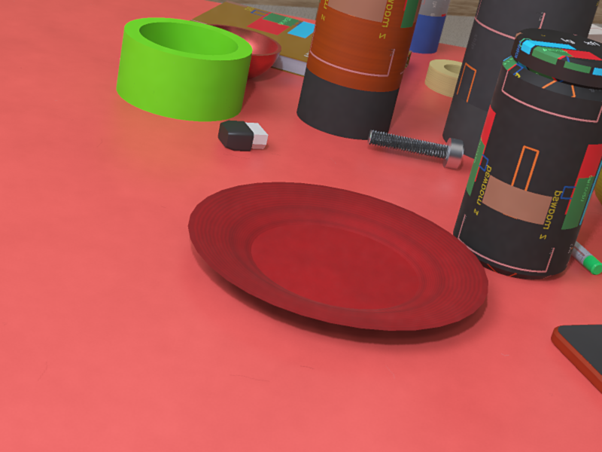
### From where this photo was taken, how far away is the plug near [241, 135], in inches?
Looks like 29 inches.

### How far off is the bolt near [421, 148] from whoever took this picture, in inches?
About 31 inches.

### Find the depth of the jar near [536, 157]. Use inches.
24 inches.

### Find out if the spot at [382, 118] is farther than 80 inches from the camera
no

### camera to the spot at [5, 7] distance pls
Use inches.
Close to 37 inches.

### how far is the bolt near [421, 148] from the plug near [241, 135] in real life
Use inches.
I get 6 inches.

